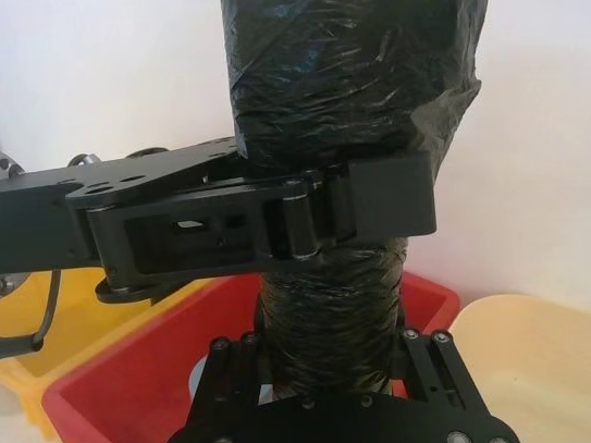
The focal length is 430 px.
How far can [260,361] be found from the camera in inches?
5.61

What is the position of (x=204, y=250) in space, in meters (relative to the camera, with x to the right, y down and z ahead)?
(-0.021, 0.007, 0.098)

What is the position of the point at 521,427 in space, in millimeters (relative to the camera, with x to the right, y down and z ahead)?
(161, 146, 299)

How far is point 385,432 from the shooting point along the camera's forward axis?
0.102 m

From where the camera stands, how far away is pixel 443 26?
8.7 cm

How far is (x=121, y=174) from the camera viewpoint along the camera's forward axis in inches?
4.76

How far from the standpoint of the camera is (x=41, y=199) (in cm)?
12.5

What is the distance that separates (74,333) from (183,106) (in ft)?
0.832

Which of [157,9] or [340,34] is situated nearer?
[340,34]

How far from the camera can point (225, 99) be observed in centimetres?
42.7

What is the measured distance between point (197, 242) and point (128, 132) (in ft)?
1.628

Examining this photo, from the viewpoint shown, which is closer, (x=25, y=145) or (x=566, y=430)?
(x=566, y=430)

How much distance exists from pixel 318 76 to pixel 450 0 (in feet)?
0.102

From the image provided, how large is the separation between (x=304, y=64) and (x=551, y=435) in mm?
327

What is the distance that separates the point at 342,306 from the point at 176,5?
40.3 cm

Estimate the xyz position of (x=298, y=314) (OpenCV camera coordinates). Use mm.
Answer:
(1, 26, 123)

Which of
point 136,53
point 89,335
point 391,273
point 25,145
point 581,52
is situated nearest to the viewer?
point 391,273

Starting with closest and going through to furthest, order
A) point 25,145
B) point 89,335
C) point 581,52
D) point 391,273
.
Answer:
1. point 391,273
2. point 581,52
3. point 89,335
4. point 25,145

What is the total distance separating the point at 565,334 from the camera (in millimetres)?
302

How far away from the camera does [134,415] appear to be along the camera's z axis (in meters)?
0.313

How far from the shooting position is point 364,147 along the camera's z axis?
9.6 cm

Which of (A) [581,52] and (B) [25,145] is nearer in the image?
(A) [581,52]

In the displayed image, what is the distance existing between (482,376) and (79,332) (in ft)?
1.180
